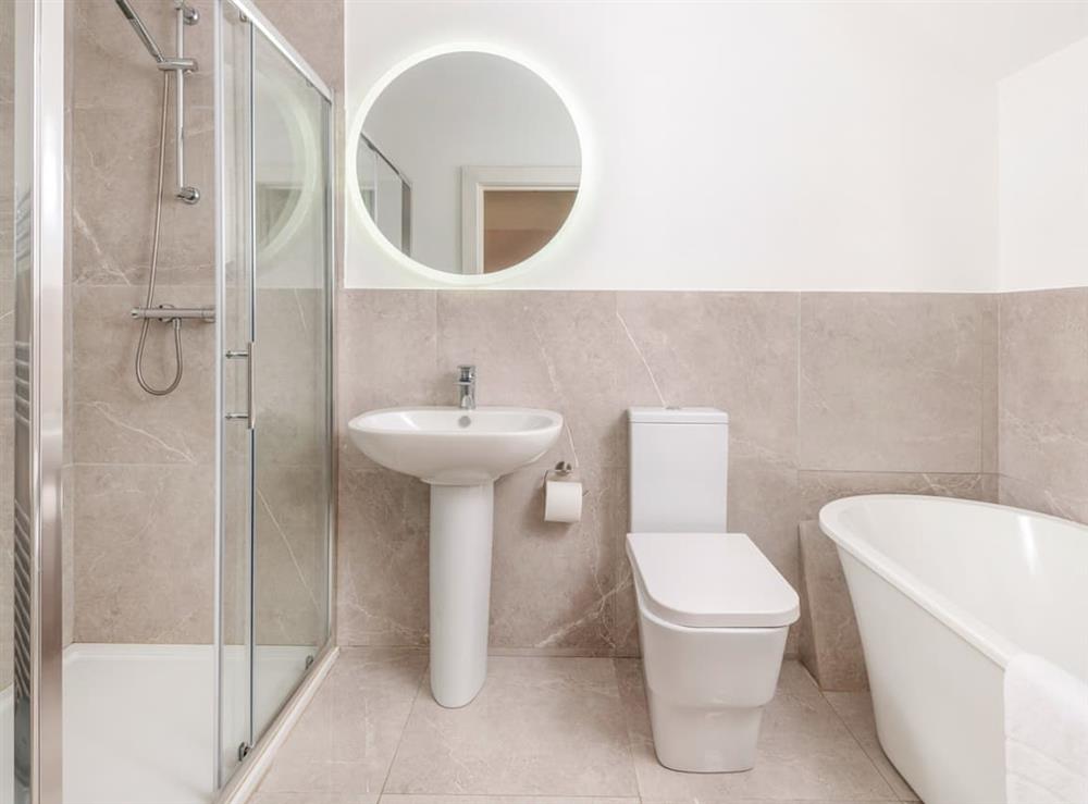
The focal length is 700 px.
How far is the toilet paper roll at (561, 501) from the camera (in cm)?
211.7
